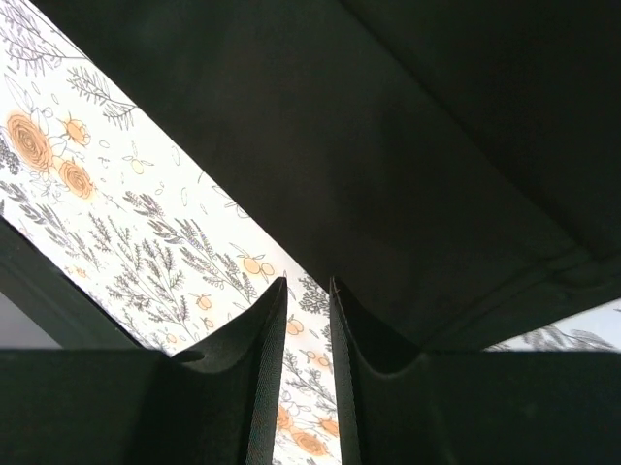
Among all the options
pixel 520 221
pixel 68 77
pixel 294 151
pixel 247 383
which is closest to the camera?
pixel 247 383

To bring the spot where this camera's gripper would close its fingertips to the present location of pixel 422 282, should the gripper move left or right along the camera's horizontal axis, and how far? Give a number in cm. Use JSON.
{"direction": "right", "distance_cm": 5.4}

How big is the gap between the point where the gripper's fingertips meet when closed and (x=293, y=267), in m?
0.063

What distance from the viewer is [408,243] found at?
172 mm

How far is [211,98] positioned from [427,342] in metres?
0.161

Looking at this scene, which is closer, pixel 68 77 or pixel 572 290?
pixel 572 290

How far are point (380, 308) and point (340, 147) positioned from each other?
8.7cm

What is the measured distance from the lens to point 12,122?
254mm

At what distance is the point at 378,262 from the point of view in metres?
0.184

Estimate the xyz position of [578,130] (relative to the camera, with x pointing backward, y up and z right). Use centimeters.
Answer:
(-12.3, 3.5, 8.7)

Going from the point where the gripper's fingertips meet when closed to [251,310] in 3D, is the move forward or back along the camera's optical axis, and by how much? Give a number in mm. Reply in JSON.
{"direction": "back", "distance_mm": 41}

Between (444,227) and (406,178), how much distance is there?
27mm

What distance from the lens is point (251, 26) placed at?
151mm

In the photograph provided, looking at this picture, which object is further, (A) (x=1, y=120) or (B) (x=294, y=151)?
(A) (x=1, y=120)

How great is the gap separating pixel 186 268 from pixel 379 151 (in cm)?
15.7

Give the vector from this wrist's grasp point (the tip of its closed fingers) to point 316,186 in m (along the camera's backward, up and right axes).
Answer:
(-0.028, 0.042, 0.004)

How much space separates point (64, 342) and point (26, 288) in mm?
71

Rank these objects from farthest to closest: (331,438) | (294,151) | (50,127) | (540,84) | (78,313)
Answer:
(78,313) → (331,438) → (50,127) → (294,151) → (540,84)

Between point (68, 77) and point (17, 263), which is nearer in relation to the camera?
point (68, 77)

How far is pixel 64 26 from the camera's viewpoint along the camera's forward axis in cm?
19.5

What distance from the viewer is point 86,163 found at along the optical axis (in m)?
0.242

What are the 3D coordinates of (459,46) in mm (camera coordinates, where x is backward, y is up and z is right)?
(-125, 63, 49)

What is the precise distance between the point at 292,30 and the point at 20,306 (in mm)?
433

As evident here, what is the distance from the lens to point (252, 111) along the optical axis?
0.560 feet

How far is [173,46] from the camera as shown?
0.172 metres

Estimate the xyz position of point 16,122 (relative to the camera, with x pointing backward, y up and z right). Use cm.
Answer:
(-25.2, 7.7, -19.7)

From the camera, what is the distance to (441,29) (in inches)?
4.91
